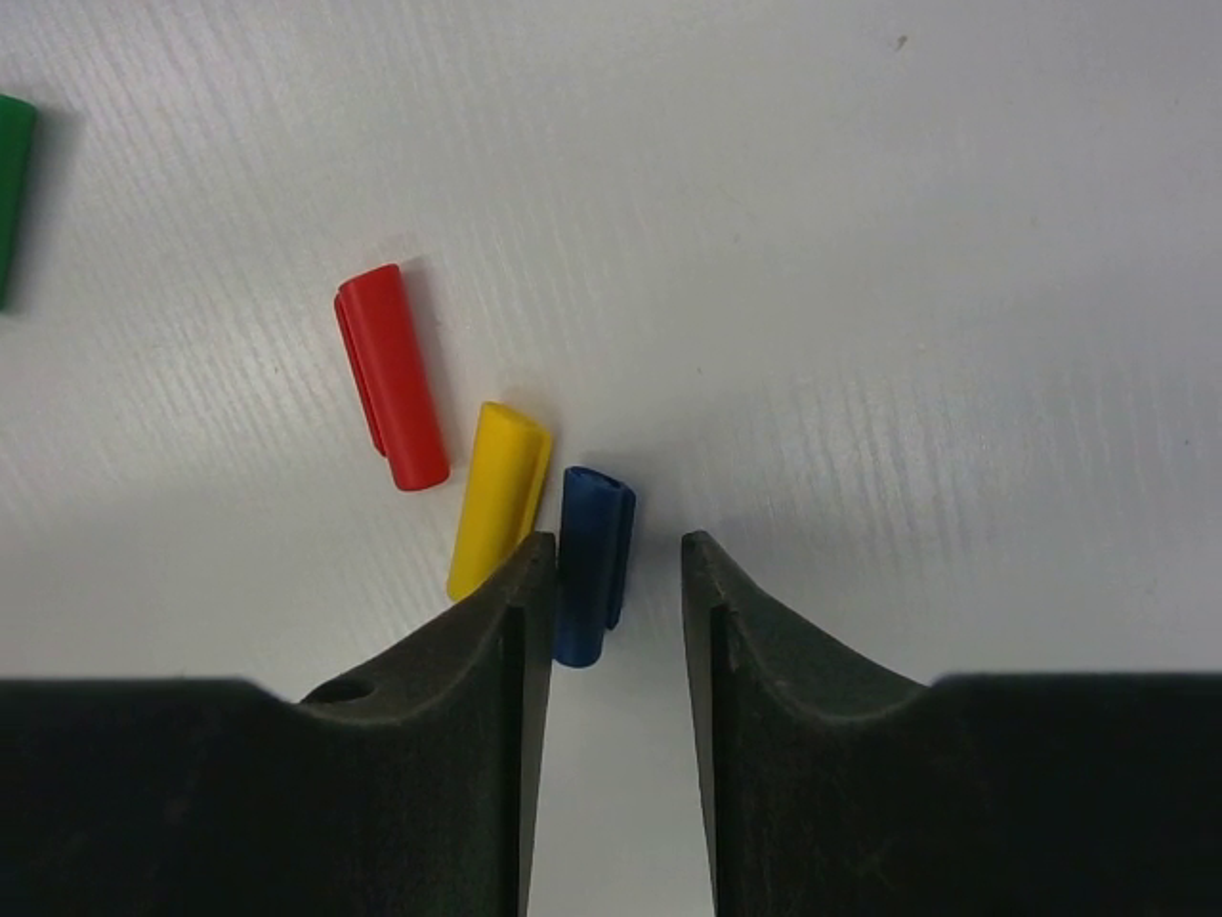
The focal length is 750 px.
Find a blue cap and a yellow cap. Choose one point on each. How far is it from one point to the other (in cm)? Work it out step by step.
Blue cap: at (596, 554), depth: about 14.8 cm
Yellow cap: at (499, 495), depth: about 14.5 cm
Offset across the image: about 2.2 cm
Depth offset = 14.8 - 14.5 = 0.3 cm
Straight-line distance = sqrt(offset across the image^2 + depth offset^2) = sqrt(2.2^2 + 0.3^2) = 2.2 cm
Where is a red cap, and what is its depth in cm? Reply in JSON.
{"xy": [390, 375], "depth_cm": 13.7}
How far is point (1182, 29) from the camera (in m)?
0.126
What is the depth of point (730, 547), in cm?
15.5
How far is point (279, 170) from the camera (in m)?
0.135
